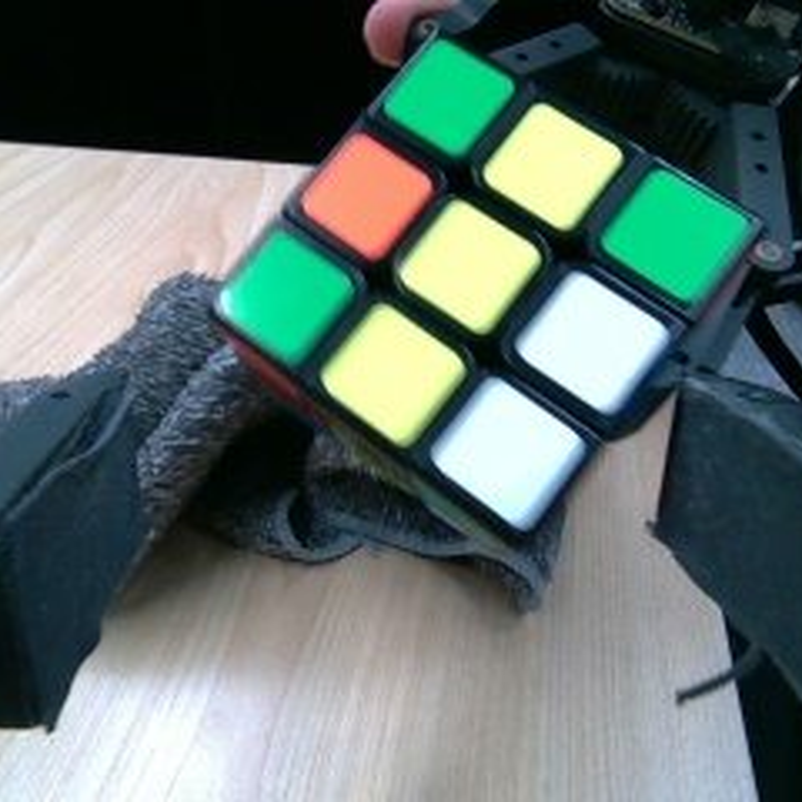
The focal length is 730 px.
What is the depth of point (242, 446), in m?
0.25
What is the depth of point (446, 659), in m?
0.20
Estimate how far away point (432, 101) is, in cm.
12.1
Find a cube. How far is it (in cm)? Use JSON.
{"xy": [479, 285], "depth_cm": 11.4}
